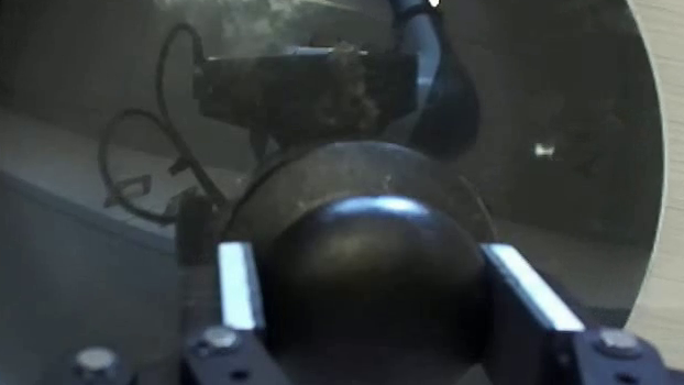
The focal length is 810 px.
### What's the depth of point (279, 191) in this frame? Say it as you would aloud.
seventeen centimetres

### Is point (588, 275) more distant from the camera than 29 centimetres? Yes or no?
no

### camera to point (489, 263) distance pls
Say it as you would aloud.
seventeen centimetres

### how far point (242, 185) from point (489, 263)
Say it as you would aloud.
six centimetres

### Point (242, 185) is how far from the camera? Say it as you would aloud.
twenty centimetres

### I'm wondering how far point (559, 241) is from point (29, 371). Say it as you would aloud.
fourteen centimetres

